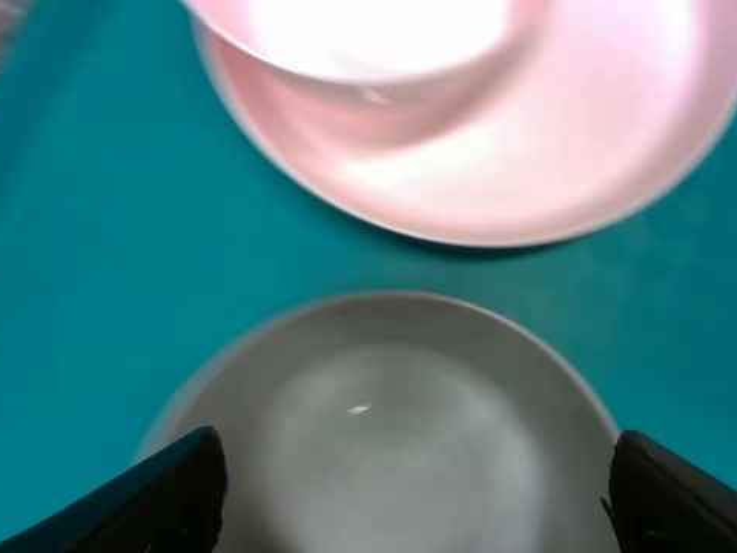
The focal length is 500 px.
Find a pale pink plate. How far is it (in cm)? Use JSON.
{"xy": [593, 122], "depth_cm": 16.9}
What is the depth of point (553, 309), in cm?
16.8
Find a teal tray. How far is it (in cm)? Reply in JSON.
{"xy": [135, 238], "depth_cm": 16.5}
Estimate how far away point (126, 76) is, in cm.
17.3
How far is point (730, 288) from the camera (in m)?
0.171
